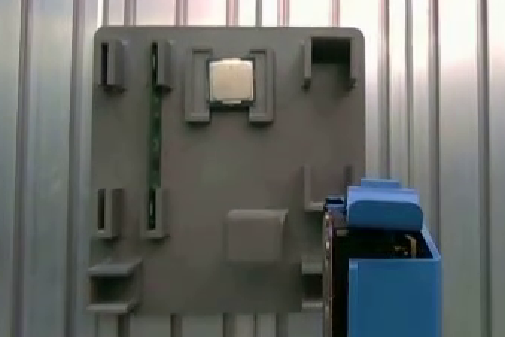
> In a depth visualization where nearer surfaces are drawn brighter, which would appear brighter, the grey fixture or the disk?
The disk
> If a radar at the camera scanned the scene, which of the grey fixture or the disk would give the shorter echo delay?
The disk
> Interpolating halfway from the disk toward the grey fixture, is the new point to the left or right of where you started?
Left
> If someone who confuses left with right were asked to point at the object on the left here, which would they point at, the disk or the grey fixture?
The disk
